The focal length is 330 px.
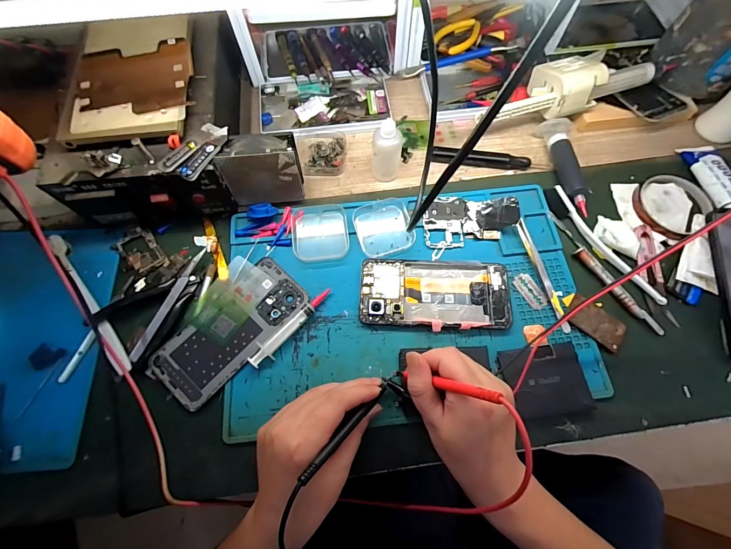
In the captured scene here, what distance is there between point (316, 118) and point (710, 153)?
1.636ft

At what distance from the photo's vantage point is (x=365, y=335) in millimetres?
345

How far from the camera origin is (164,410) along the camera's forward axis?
0.316 meters

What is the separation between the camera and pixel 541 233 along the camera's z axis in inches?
15.22

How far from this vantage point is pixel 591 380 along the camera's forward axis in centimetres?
32.5

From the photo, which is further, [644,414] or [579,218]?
[579,218]

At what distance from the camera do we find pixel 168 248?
37.7cm

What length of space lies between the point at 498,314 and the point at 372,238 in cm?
15.9

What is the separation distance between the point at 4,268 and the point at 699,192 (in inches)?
31.69

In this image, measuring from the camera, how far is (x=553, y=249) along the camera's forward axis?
0.378m

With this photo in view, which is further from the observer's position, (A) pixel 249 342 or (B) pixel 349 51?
(B) pixel 349 51

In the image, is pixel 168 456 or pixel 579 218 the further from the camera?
pixel 579 218

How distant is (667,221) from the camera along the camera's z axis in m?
0.388

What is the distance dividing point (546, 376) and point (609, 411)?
0.212 feet

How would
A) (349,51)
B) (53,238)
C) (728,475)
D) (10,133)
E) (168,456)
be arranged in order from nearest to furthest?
(10,133) < (168,456) < (53,238) < (349,51) < (728,475)

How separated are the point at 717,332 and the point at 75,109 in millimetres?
674

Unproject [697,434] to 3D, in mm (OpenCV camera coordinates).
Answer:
(1015, 488, 1015)

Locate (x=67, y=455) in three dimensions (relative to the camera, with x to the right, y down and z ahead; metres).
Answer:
(-0.273, 0.166, 0.304)

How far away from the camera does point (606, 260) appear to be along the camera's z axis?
37.5cm

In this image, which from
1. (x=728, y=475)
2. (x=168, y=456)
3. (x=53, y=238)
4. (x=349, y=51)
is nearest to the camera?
(x=168, y=456)

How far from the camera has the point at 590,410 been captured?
314mm

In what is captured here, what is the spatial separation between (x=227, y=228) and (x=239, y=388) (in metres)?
0.180

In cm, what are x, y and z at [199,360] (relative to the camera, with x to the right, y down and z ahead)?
(-16.5, 8.5, 33.0)
